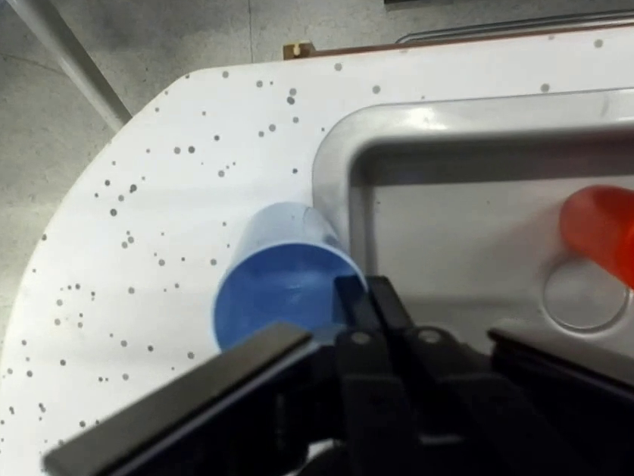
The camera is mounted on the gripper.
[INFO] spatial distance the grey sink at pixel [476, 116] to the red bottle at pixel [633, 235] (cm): 7.0
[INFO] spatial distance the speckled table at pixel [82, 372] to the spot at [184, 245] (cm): 8.3
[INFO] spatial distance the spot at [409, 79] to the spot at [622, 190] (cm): 10.6
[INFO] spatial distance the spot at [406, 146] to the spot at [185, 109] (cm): 9.6
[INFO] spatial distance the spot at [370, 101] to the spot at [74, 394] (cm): 19.5
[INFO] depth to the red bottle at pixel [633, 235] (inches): 7.9
